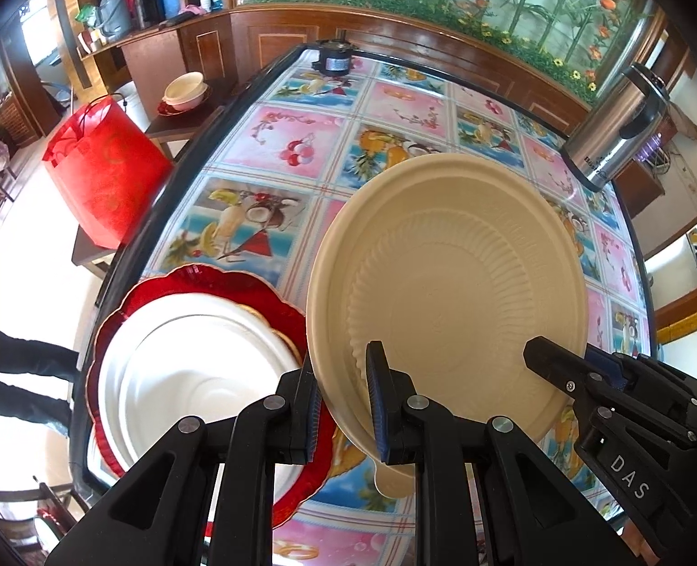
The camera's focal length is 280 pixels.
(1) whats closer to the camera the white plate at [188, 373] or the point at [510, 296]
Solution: the point at [510, 296]
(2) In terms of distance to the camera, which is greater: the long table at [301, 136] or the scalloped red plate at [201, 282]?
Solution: The long table is farther.
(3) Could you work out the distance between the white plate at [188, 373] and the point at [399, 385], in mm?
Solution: approx 161 millimetres
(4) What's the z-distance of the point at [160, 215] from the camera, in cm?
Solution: 24.8 centimetres from the camera.
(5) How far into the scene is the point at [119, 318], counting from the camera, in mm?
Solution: Its depth is about 163 millimetres.
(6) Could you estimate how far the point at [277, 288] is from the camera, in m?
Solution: It's roughly 0.237 metres from the lens.
